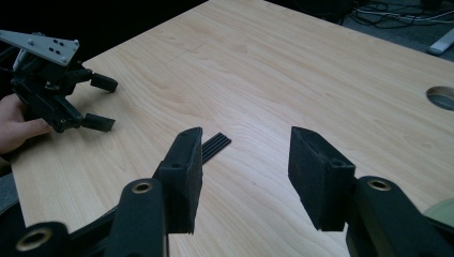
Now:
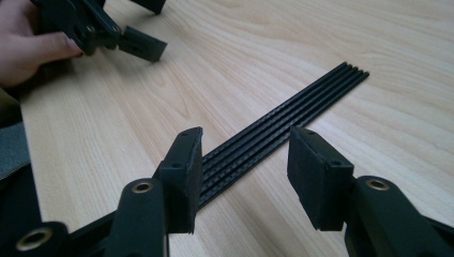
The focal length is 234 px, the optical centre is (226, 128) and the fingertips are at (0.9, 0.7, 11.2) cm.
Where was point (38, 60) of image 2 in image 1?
[25, 136]
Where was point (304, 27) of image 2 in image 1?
[204, 105]
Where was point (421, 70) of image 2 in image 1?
[260, 136]
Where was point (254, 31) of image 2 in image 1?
[173, 108]
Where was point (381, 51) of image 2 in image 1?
[243, 124]
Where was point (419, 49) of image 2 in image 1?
[263, 123]
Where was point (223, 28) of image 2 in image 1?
[154, 105]
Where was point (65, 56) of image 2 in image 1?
[45, 132]
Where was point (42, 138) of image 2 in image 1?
[28, 188]
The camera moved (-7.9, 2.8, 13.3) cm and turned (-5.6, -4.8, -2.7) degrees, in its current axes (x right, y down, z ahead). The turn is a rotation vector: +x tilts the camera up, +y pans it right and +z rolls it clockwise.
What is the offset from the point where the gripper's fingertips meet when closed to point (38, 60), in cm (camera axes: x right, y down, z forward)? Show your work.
Match in image 1: (25, 136)
Lens distortion: small
With the camera's turn undone = (25, 136) rotated by (5.6, 4.8, 2.7) degrees = (57, 105)
Shift in y = 105 − 60 = 45 px
Pixels from centre = 105 − 128 = -23 px
Depth = (focal length × move down − pixels from centre × move ahead) ÷ shift = (234 × 2.8 − (-23) × 13.3) ÷ 45 = (655.2 − (-305.9)) ÷ 45 = 961.1 ÷ 45 = 21.4 cm
Right of the camera ≈ -17.5 cm
Down from the camera ≈ -6.3 cm
Offset = (right, down, depth) − fingertips = (-17.5, -6.3, 21.4) − (0.9, 0.7, 11.2) = (-18.4, -7.0, 10.2) cm
Between the fingers? no
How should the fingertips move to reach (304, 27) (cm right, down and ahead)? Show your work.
Match in image 1: (204, 105)
Lens distortion: small
With the camera's turn undone = (204, 105) rotated by (5.6, 4.8, 2.7) degrees = (225, 81)
Shift in x = 225 − 304 = -79 px
Pixels from centre = 225 − 226 = -1 px
Depth = (focal length × move right − pixels from centre × move ahead) ÷ shift = (234 × (-7.9) − (-1) × 13.3) ÷ (-79) = (-1848.6 − (-13.3)) ÷ (-79) = -1835.3 ÷ (-79) = 23.2 cm
Right of the camera = (x − centre x) × depth ÷ focal length = (304 − 226) × 23.2 ÷ 234 = 7.7 cm
Down from the camera = (y − centre y) × depth ÷ focal length = (27 − 128) × 23.2 ÷ 234 = -10.0 cm
Offset = (right, down, depth) − fingertips = (7.7, -10.0, 23.2) − (0.9, 0.7, 11.2) = (6.8, -10.7, 12.0) cm
Between the fingers? no
